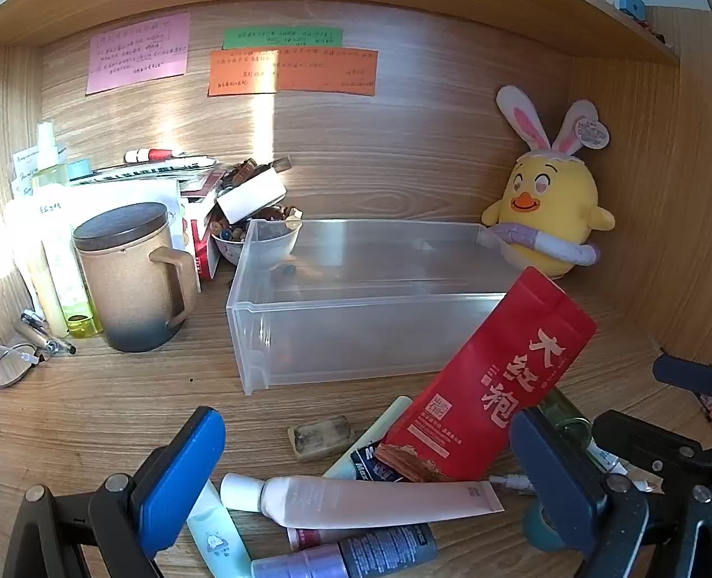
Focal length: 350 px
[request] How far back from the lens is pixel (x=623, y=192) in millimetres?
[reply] 348 millimetres
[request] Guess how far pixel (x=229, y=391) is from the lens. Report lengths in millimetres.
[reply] 237 millimetres
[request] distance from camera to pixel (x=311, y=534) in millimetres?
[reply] 136 millimetres
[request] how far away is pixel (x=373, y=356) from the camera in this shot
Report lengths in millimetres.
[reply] 245 millimetres
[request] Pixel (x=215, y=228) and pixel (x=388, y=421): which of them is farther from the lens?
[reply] Pixel (x=215, y=228)
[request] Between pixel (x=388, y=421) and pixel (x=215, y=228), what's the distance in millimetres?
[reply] 280 millimetres
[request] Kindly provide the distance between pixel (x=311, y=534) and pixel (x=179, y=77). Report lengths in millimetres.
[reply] 469 millimetres
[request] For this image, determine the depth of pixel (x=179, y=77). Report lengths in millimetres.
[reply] 324 millimetres
